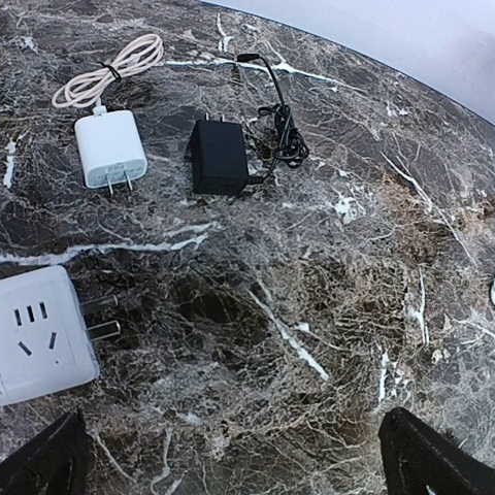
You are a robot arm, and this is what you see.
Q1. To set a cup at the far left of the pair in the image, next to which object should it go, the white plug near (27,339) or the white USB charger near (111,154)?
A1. the white plug

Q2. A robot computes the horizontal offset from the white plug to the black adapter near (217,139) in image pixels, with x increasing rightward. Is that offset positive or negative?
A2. positive

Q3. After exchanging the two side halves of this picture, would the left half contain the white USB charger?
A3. no

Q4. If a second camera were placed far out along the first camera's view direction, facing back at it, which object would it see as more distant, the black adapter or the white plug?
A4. the white plug

